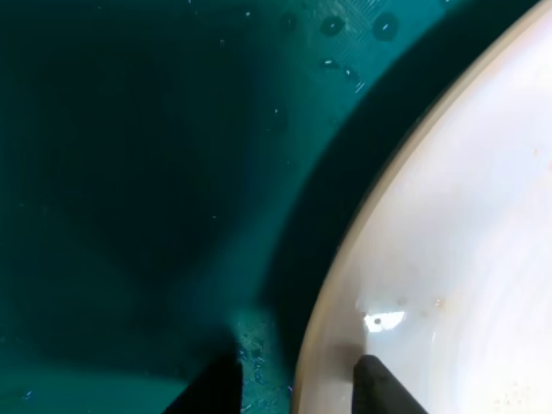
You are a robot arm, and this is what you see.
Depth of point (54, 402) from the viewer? Roughly 3.8 inches.
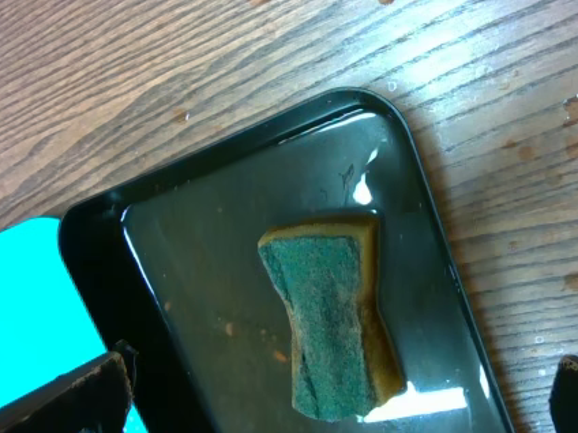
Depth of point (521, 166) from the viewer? Roughly 7.3 inches.
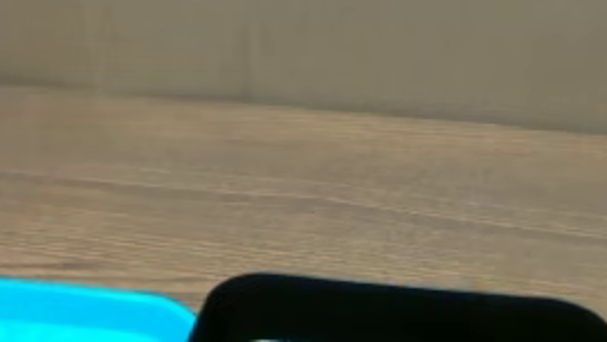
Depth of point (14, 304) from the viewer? Roughly 15.5 inches.
